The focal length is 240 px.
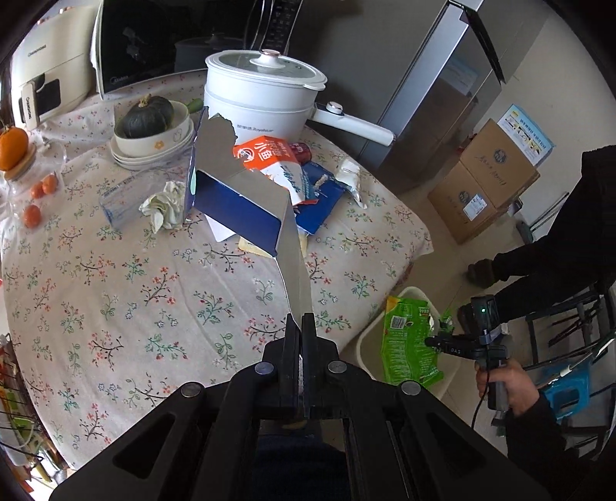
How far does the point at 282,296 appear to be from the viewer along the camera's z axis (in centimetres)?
31.0

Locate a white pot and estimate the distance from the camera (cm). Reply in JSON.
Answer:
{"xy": [266, 96], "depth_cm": 30.8}

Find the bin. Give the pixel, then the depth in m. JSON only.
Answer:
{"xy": [366, 343], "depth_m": 0.366}

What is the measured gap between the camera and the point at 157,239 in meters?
0.293

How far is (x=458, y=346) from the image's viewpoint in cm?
30.5

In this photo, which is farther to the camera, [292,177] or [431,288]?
[431,288]

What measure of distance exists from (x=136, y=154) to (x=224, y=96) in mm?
179

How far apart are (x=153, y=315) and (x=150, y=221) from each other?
0.146 meters

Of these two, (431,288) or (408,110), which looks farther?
(431,288)

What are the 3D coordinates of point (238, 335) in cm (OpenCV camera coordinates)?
(-7.6, 9.0, 26.7)

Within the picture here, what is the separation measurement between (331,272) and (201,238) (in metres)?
0.197

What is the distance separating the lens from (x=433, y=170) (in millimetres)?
1149

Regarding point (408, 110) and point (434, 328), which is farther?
point (408, 110)

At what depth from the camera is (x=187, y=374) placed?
0.225 meters

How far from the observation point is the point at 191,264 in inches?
11.53

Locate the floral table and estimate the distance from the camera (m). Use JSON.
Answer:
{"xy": [116, 278], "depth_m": 0.246}

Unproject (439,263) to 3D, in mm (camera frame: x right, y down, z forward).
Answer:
(634, 14, 954)

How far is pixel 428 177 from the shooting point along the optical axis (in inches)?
47.06

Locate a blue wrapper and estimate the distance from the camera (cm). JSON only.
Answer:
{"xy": [323, 199], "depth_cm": 37.2}

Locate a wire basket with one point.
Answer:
(15, 405)

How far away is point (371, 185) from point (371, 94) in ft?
0.881

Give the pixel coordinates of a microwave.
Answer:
[173,42]

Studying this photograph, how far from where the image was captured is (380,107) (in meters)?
0.500
